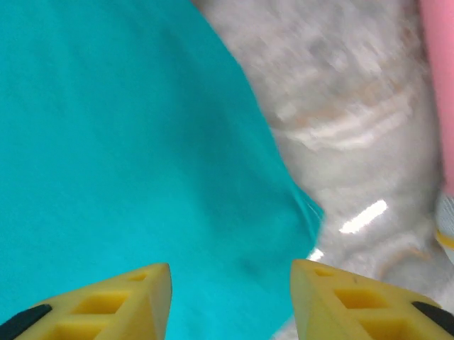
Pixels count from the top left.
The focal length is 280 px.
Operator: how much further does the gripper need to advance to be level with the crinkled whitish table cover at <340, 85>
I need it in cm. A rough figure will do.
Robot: 8
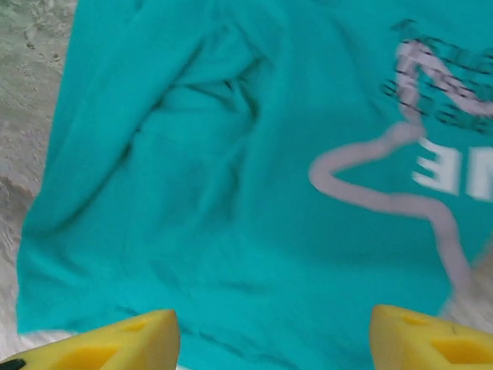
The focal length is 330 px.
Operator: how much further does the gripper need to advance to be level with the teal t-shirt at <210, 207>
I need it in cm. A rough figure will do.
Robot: 13
